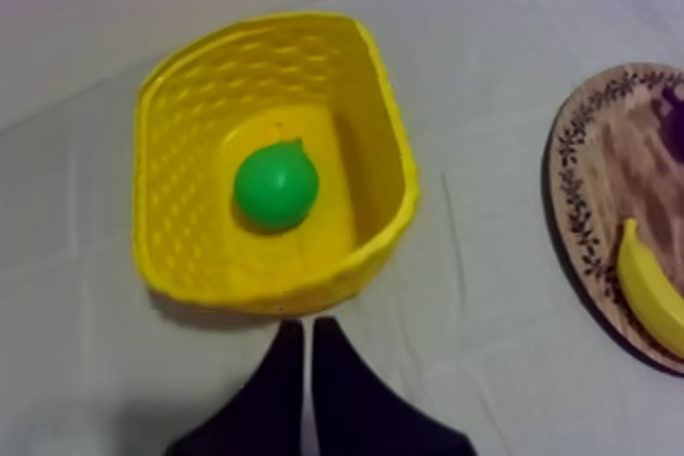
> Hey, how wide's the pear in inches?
2.9 in.
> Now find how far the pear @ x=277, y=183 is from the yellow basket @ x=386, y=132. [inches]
4.2 in.
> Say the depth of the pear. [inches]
15.0 in.
